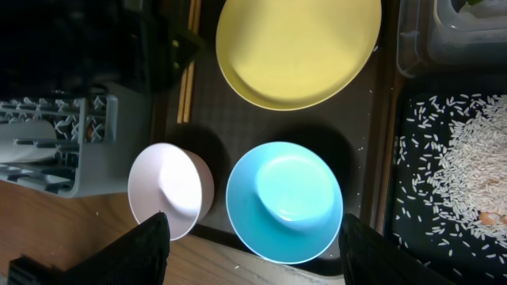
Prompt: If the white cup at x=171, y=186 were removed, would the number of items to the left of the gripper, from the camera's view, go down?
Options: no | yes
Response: yes

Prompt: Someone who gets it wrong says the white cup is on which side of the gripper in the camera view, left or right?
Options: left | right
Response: right

